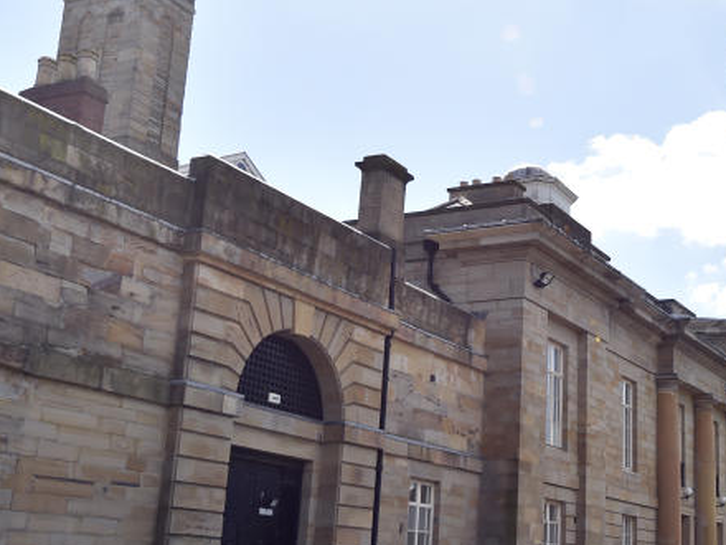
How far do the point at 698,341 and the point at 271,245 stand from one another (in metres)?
19.8

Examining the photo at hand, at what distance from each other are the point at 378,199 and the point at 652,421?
45.6 feet

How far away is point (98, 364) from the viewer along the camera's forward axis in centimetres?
1380

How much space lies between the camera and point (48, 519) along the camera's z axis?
1309 centimetres

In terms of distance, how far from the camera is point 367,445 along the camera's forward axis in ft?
59.7

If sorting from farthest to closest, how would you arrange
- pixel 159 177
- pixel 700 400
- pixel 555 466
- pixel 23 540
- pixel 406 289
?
pixel 700 400 > pixel 555 466 > pixel 406 289 > pixel 159 177 > pixel 23 540

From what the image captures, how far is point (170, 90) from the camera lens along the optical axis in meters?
24.9

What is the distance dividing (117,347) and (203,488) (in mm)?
2333

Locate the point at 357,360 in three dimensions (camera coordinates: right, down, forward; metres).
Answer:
(-0.07, 1.57, 18.44)

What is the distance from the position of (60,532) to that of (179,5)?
50.0 ft

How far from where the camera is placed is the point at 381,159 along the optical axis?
20655 millimetres

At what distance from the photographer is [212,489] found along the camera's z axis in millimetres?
15008

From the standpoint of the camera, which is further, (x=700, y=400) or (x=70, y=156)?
(x=700, y=400)

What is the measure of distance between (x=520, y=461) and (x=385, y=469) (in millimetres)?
4326

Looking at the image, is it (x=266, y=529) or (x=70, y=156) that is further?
(x=266, y=529)

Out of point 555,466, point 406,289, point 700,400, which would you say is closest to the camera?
point 406,289

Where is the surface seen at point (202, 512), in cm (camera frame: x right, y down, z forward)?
(-220, 336, 1478)

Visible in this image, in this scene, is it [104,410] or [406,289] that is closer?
[104,410]

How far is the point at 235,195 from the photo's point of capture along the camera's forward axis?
1613cm

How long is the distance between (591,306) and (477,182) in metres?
4.52

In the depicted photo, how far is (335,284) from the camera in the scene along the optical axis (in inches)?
710

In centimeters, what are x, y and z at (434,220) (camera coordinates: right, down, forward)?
(178, -126, 2529)

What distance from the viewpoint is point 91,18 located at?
25086mm
